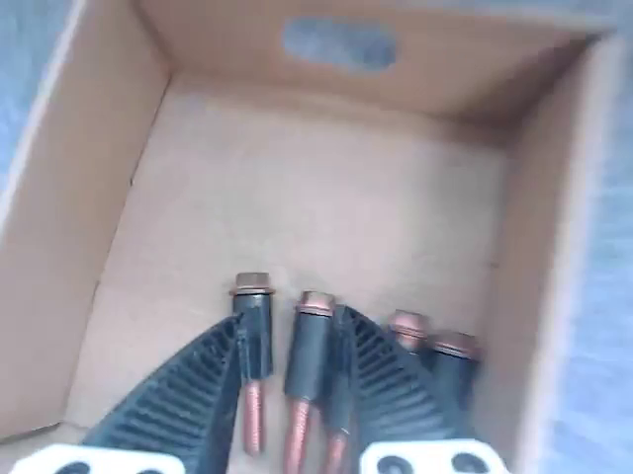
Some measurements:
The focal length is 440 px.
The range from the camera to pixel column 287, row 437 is 17.6 cm.
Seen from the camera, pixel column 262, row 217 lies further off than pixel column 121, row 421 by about 12.1 cm.
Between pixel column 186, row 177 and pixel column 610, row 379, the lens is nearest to pixel column 610, row 379.
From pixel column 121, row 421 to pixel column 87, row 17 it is 14.4 cm.
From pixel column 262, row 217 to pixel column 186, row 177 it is 4.2 cm.
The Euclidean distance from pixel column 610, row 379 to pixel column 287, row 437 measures 13.0 cm.
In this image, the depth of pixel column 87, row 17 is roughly 15.9 cm.
